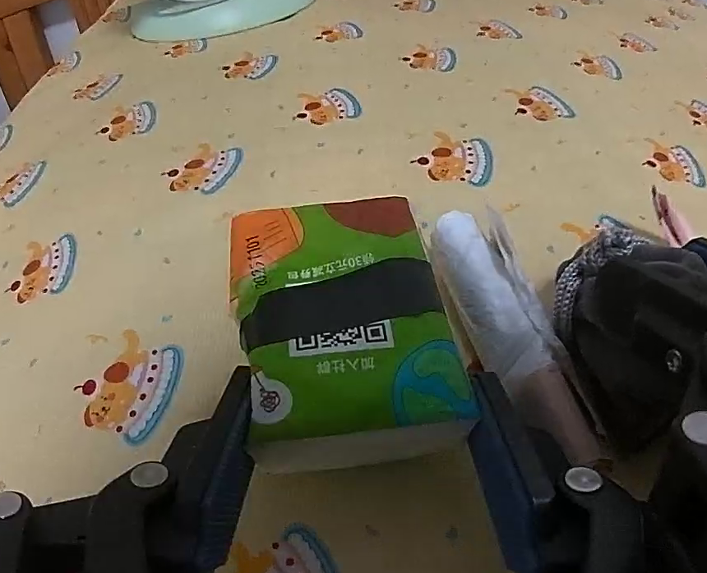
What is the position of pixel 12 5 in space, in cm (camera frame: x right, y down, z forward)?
(-44.9, -35.6, 47.1)

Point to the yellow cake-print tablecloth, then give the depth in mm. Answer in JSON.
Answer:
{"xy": [440, 103], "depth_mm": 258}

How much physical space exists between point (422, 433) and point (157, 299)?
0.379ft

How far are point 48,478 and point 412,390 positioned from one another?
117mm

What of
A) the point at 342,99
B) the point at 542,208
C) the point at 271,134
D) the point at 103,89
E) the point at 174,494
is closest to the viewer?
the point at 174,494

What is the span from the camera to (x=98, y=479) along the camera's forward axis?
0.13m

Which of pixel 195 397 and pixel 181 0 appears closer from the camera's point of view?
pixel 195 397

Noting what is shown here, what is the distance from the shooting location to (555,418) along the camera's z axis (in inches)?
4.45

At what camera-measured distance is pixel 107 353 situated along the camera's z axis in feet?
0.53

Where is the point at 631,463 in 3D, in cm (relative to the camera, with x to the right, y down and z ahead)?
(8.0, 5.3, 12.4)

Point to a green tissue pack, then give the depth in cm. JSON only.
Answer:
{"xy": [348, 323], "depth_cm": 11.7}

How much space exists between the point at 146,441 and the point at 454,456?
91mm

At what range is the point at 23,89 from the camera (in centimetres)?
56.7

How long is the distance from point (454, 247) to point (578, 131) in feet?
0.45

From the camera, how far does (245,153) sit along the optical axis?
23.6cm

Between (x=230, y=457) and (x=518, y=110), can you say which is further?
(x=518, y=110)

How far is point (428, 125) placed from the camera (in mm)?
244

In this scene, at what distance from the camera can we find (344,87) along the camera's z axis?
0.28 metres

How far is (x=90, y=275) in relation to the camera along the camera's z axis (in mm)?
186
